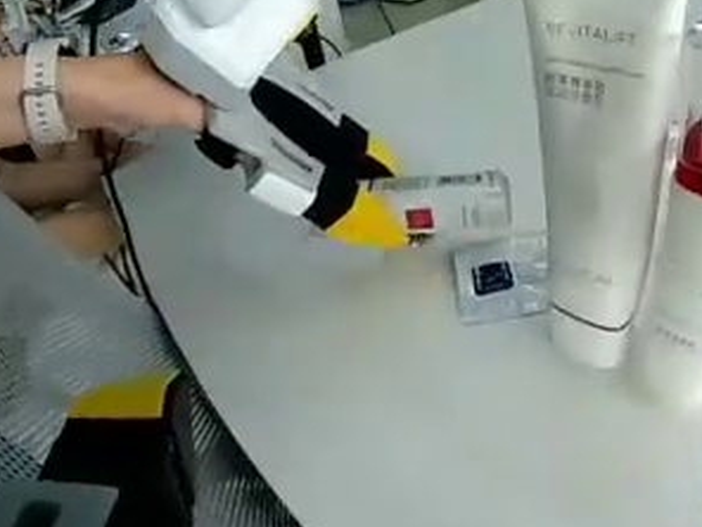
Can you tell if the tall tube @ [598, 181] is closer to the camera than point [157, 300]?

Yes

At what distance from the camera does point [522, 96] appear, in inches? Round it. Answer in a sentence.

Point [522, 96] has a depth from the camera of 17 inches.

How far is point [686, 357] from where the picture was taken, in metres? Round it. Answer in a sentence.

Point [686, 357] has a depth from the camera of 0.16 metres.

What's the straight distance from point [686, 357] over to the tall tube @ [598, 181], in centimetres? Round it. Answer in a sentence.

The straight-line distance between point [686, 357] and the tall tube @ [598, 181] is 8 centimetres.

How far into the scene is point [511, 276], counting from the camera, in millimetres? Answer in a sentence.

Along the camera's viewing axis, point [511, 276] is 277 millimetres out.

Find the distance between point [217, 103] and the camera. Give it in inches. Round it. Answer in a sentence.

Point [217, 103] lies at roughly 9 inches from the camera.

